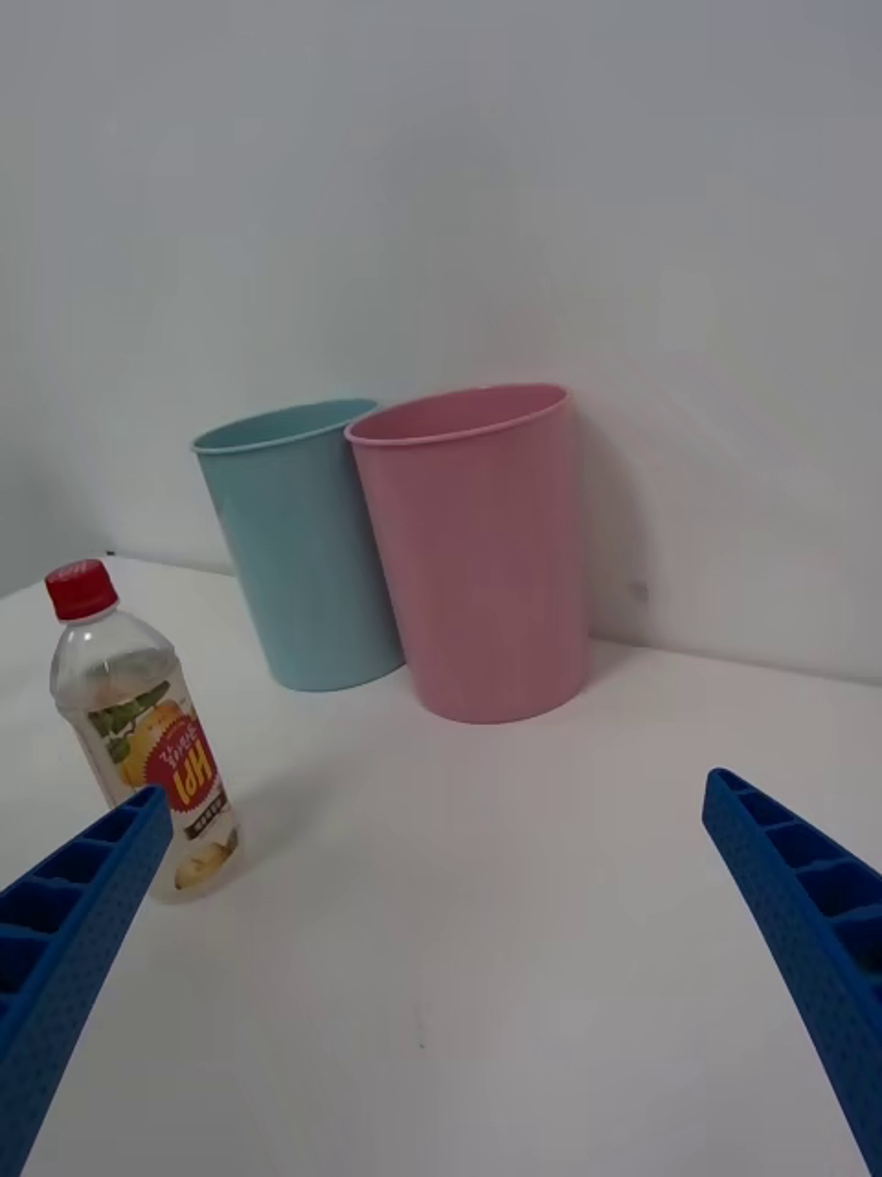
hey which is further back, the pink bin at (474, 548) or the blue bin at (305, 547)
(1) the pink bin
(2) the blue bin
(2) the blue bin

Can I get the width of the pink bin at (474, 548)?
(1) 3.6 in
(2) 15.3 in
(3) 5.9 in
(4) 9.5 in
(3) 5.9 in

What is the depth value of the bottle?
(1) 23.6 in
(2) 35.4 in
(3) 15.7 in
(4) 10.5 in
(3) 15.7 in

